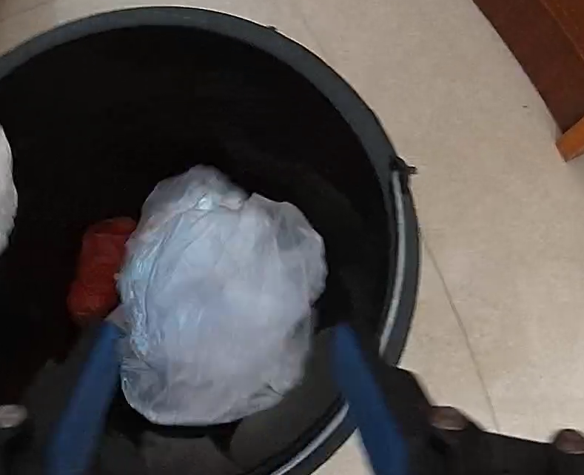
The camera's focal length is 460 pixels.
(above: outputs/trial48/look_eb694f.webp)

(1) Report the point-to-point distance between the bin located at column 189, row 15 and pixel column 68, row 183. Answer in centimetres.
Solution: 16.2
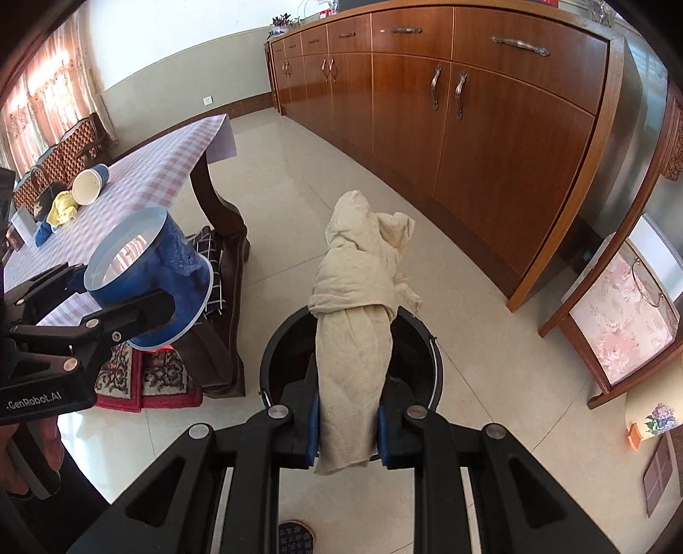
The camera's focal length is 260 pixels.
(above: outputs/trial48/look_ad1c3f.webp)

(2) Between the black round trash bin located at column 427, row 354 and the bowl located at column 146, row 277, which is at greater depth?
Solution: black round trash bin
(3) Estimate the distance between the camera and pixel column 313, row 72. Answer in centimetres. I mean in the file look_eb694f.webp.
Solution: 20.7
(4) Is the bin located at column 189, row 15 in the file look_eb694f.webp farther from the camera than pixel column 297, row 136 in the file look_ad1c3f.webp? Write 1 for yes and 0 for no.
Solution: 0
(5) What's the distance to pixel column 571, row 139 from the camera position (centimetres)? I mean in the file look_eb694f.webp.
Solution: 49.3
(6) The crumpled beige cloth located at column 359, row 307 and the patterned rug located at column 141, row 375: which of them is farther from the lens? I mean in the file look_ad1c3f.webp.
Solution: patterned rug
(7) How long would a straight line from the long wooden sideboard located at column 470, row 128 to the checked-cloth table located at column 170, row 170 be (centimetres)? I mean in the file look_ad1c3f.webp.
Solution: 65.7
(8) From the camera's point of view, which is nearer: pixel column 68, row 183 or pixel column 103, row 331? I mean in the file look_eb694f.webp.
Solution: pixel column 103, row 331
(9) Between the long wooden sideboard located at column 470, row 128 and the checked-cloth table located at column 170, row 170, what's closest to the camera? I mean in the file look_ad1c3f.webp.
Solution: checked-cloth table
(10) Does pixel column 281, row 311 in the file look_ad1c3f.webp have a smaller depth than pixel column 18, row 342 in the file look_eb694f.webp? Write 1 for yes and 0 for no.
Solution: 0
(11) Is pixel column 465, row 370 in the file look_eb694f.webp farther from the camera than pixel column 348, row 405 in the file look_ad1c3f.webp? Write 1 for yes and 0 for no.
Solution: 1
